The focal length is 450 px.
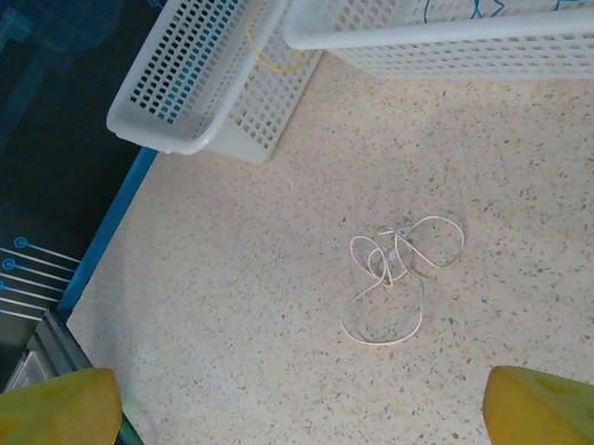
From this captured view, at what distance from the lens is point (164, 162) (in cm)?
66.0

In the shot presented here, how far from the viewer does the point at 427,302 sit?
33.0 centimetres

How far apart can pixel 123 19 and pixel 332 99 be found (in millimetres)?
402

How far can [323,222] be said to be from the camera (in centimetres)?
42.3

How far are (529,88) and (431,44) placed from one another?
9.3 centimetres

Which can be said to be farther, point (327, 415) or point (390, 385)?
point (327, 415)

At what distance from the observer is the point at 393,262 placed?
0.36m

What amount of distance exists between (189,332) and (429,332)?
0.27 meters

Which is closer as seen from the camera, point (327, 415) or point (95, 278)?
point (327, 415)

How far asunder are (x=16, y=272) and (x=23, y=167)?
16.3cm

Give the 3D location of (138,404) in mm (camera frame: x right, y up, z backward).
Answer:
(-176, -202, -488)

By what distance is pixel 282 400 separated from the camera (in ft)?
1.23

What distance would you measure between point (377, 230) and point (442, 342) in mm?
109

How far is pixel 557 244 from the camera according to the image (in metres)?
0.29

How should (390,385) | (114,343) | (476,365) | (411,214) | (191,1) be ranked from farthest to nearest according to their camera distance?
(191,1)
(114,343)
(411,214)
(390,385)
(476,365)

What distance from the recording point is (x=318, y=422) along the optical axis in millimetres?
347

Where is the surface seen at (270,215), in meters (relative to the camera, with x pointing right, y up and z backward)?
(-0.028, 0.007, -0.472)

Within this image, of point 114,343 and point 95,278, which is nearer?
point 114,343

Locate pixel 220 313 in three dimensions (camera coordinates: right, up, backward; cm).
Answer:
(-8.0, -9.5, -46.2)

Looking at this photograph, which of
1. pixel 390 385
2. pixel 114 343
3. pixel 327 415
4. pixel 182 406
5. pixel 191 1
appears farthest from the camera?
pixel 191 1

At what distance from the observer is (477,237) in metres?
0.33

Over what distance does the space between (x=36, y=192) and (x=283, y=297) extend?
46.6cm

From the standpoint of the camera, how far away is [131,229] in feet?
2.12
